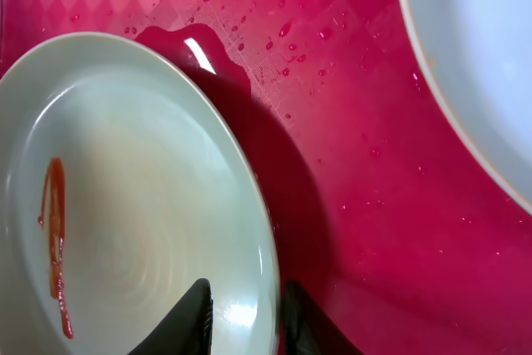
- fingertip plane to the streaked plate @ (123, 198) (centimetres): 6
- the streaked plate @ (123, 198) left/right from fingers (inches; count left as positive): 2
